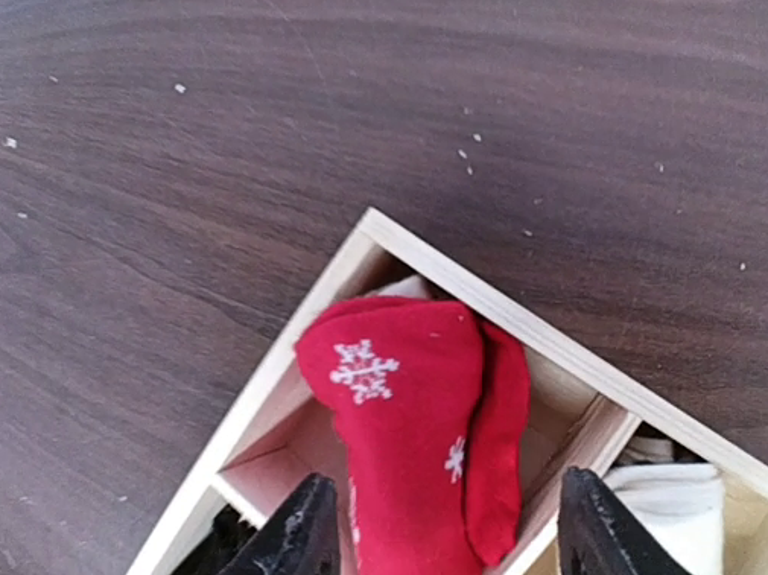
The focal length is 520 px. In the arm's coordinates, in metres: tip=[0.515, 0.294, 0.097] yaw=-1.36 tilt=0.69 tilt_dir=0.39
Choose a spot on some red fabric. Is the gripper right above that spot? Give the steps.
Red fabric: pixel (425, 385)
Where the gripper would land: (464, 470)
Error right in the image ≈ -0.010 m
Error up in the image ≈ 0.022 m
Image right, in the arm's axes = (cos(yaw), sin(yaw)) = (cos(-1.36), sin(-1.36)) = (0.209, -0.978)
Image up, in the arm's axes = (-sin(yaw), cos(yaw)) = (0.978, 0.209)
Move = error right × image right + error up × image up = -0.010 × (0.209, -0.978) + 0.022 × (0.978, 0.209) = (0.019, 0.014) m
New position = tip + move = (0.515, 0.294) + (0.019, 0.014) = (0.534, 0.308) m
Length of the move = √(0.019² + 0.014²) = 0.024 m
Lined up (within 0.02 m)? 0.024 ≥ 0.02, so no
